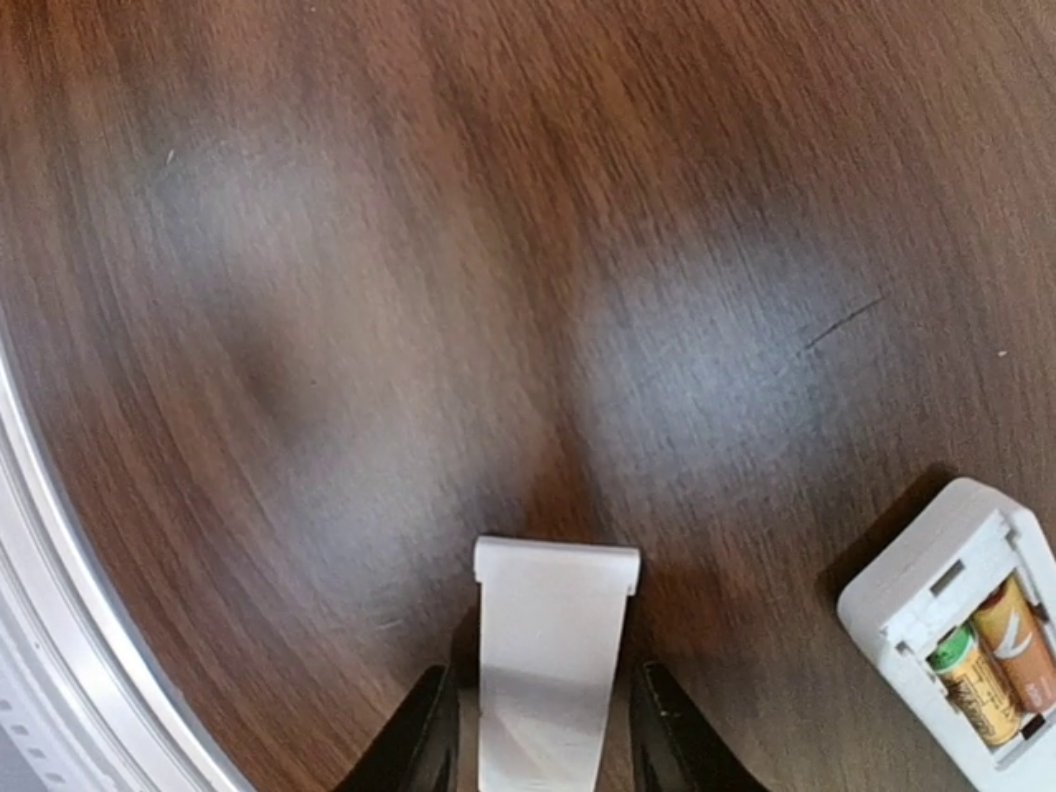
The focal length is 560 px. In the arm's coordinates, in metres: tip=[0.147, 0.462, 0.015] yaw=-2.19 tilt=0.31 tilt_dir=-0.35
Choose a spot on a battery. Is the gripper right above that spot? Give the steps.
Battery: at (980, 693)
Spot straight below the gripper: (545, 692)
Gap right in the picture ≈ 0.079 m
Gap up in the picture ≈ 0.002 m
Picture right, in the arm's axes = (cos(yaw), sin(yaw)) = (cos(-2.19), sin(-2.19)) = (-0.580, -0.814)
Picture up, in the arm's axes = (-sin(yaw), cos(yaw)) = (0.814, -0.580)
Move = gap right × picture right + gap up × picture up = 0.079 × (-0.580, -0.814) + 0.002 × (0.814, -0.580) = (-0.044, -0.065) m
Target = tip + move = (0.147, 0.462) + (-0.044, -0.065) = (0.103, 0.397) m
Length of the move = √((-0.044)² + (-0.065)²) = 0.078 m
Lined up (within 0.02 m)? 0.078 ≥ 0.02, so no
